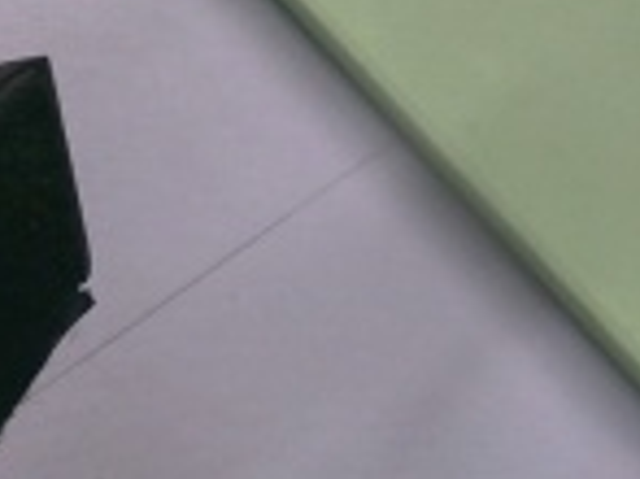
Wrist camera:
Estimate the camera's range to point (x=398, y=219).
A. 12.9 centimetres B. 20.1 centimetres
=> B. 20.1 centimetres
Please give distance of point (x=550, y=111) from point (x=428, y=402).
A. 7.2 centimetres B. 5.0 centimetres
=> A. 7.2 centimetres
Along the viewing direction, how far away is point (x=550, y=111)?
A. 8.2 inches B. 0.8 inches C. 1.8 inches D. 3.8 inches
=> A. 8.2 inches
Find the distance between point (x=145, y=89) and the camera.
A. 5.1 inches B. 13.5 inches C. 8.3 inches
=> C. 8.3 inches
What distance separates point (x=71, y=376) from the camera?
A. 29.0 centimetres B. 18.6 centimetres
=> B. 18.6 centimetres
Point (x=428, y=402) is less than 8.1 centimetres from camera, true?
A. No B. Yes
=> A. No
